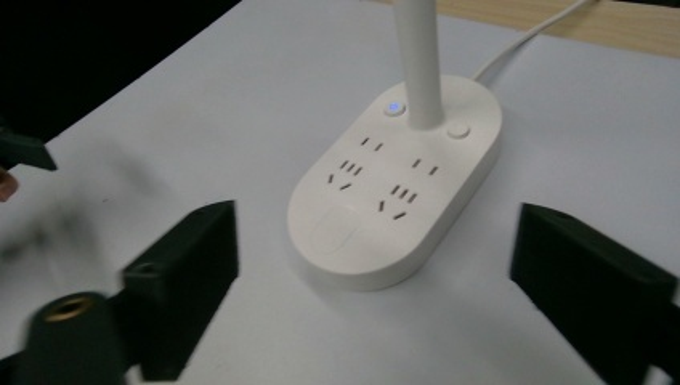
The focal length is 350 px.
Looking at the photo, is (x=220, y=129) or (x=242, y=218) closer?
(x=242, y=218)

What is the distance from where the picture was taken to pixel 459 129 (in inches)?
9.03

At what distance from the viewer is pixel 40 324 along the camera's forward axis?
0.181 feet

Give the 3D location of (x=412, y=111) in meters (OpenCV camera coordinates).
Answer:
(0.049, -0.055, 0.232)

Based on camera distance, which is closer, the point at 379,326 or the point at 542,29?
the point at 379,326

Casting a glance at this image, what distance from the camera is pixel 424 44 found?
0.190m

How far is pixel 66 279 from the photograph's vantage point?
0.305 metres

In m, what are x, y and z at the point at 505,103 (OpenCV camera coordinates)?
(0.132, -0.071, 0.273)

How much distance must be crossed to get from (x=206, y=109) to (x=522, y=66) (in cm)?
31.8

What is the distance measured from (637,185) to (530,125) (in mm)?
76

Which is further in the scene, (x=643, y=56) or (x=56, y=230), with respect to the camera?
(x=56, y=230)

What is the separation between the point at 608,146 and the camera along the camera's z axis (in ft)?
0.745

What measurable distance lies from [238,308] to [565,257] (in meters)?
0.213

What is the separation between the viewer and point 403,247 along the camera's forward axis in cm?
19.6

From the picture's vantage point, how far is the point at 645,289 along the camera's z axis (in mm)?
61

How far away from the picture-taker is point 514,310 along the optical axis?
19.0 cm

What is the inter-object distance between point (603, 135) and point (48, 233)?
19.39 inches

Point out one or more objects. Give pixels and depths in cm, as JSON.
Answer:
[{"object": "small blue light", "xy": [393, 106], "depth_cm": 25.9}]
